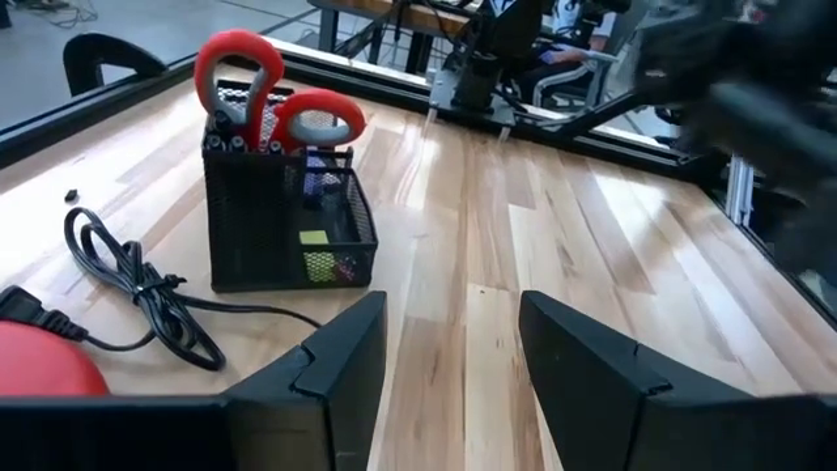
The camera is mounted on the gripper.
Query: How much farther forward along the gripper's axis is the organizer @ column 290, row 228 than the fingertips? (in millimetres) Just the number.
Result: 147
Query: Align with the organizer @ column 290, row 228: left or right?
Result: left
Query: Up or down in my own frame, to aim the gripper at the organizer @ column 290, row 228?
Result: down
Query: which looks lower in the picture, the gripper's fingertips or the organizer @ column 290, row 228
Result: the gripper's fingertips
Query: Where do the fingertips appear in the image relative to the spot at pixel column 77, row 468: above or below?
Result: above
